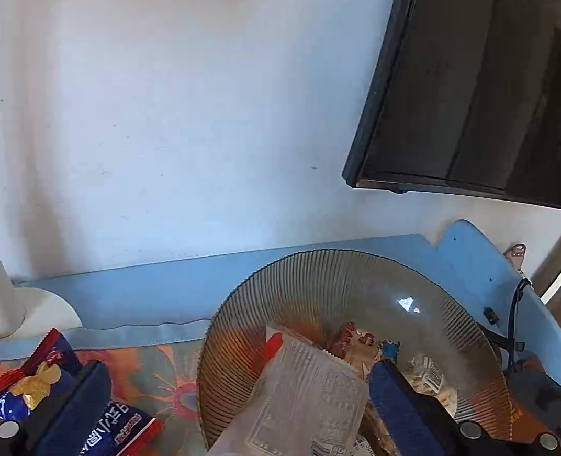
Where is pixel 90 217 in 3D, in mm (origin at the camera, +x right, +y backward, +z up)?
(-186, -282, 16)

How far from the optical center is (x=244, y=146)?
0.935ft

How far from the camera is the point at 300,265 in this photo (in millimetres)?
288

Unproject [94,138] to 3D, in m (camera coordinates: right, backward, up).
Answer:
(-0.158, -0.243, 0.084)

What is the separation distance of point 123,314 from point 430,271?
16.97 inches

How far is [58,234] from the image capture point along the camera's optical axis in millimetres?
273

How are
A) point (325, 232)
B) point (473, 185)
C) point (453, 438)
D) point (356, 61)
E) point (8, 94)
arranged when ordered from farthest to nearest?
point (325, 232) → point (473, 185) → point (356, 61) → point (8, 94) → point (453, 438)

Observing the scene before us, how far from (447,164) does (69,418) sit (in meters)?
0.350

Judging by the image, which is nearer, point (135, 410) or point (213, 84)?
point (135, 410)

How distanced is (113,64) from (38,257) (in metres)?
0.214

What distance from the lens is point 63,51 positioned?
18.8cm

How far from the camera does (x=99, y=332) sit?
0.238 m

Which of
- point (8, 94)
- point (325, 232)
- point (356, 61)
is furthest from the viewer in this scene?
point (325, 232)

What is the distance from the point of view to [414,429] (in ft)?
0.229

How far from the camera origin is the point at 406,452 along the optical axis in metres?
0.070

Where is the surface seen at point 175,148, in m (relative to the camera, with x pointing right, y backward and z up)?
(-0.090, -0.270, 0.072)

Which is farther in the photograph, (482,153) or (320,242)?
(320,242)

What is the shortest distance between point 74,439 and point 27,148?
258mm

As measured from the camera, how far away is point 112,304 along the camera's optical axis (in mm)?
287

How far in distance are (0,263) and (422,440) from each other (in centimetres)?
30.6

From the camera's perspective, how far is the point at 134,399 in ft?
0.689

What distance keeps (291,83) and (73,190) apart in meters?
0.219

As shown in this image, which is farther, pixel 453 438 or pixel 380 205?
pixel 380 205
